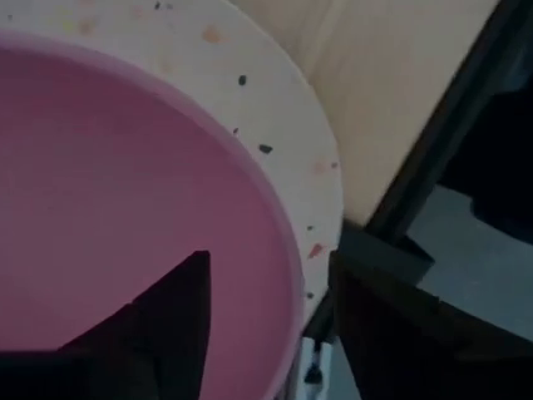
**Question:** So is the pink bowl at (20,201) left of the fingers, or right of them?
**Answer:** I'd say left.

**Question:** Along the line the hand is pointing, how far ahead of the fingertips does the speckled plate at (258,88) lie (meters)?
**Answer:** Approximately 0.079m.

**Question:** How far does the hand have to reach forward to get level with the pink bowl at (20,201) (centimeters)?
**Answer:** About 6.4cm, forward only.

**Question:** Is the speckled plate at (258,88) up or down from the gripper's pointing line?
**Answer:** You'd move up.

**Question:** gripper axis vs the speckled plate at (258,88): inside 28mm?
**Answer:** nope

